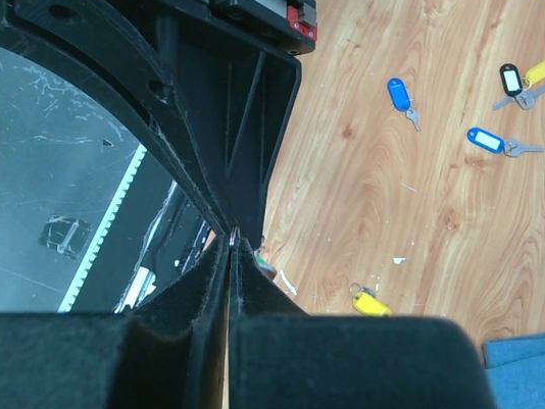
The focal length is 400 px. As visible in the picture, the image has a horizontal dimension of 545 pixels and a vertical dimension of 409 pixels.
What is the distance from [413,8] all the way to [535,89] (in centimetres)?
19.9

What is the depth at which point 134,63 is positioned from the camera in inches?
4.25

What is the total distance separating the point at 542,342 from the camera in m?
0.47

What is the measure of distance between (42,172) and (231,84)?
0.45 metres

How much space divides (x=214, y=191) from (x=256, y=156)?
0.03 m

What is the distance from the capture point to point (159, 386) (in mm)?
46

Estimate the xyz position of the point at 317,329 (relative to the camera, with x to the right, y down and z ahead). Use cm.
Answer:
(0.4, 1.0, 3.3)

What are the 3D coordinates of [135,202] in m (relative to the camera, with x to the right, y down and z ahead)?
(-0.173, -0.003, 0.492)

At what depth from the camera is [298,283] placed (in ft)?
1.58

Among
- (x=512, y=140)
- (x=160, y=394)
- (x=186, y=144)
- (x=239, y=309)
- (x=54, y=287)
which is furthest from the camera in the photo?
(x=512, y=140)

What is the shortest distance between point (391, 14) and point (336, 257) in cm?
35.8

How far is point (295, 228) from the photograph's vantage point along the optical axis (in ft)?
1.63

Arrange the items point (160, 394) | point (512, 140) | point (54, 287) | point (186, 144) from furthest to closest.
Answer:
point (512, 140)
point (54, 287)
point (186, 144)
point (160, 394)

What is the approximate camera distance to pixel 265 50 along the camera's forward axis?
0.14 meters

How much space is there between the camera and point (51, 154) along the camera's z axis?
49.9 cm

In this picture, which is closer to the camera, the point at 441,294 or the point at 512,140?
the point at 441,294

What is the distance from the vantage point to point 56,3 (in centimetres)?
8.9

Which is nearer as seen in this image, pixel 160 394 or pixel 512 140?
pixel 160 394

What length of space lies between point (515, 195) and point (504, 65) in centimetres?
18.3

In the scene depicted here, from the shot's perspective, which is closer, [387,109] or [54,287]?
[54,287]

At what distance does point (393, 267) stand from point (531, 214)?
19.1cm

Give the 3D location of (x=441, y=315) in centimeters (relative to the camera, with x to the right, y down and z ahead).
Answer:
(20.0, 13.2, 48.4)

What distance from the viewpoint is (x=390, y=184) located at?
0.52 metres
